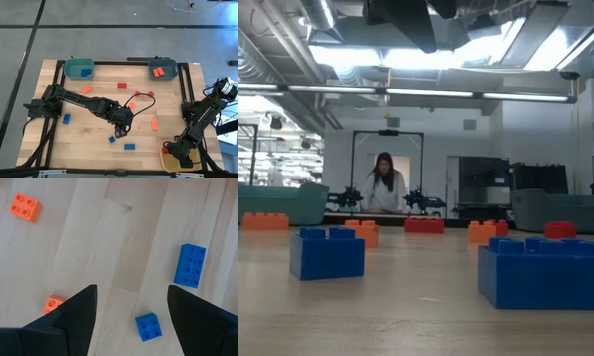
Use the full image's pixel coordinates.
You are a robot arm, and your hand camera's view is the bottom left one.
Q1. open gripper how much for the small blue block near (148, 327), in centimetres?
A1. Close to 3.4 centimetres.

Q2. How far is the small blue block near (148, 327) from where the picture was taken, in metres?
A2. It's 0.270 metres away.

